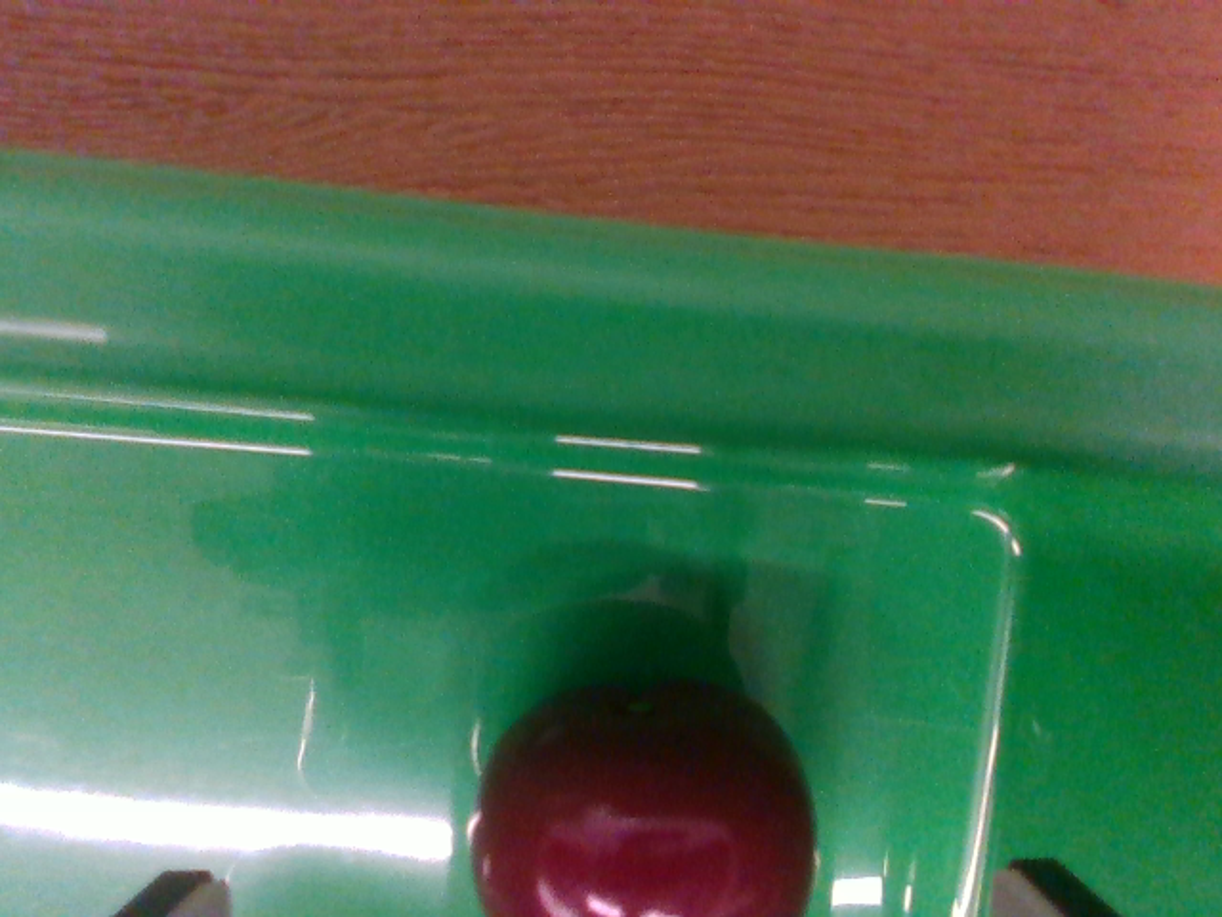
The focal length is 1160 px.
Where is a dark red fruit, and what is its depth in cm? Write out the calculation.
Position in the image: (659, 801)
Opposite edges: (480, 799), (808, 799)
Apparent size = 808 - 480 = 328 px
Actual size: about 5.0 cm
Distance from the camera = focal length * actual size / apparent size = 1160 * 5.0 / 328 = 17.7 cm
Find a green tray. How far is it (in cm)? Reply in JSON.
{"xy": [333, 440], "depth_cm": 19.2}
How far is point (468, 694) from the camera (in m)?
0.202
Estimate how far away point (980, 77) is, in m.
0.199
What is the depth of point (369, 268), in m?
0.070
